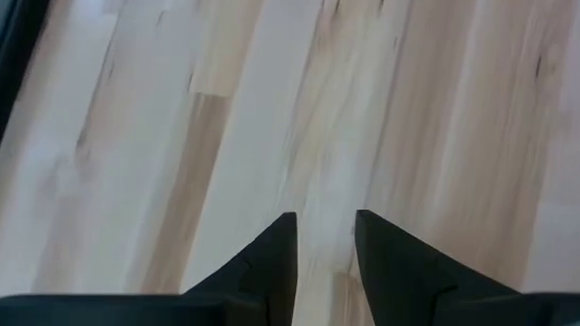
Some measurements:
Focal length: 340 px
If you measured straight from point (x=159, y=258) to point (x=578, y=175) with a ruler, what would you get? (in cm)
Approx. 23.2cm

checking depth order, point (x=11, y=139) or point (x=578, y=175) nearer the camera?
Point (x=578, y=175)

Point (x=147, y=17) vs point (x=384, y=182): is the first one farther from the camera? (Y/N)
Y

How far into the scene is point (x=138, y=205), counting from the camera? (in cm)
Approx. 23.6cm

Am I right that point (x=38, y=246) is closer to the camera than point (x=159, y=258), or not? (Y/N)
N

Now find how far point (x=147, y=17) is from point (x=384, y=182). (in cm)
Approx. 22.4cm

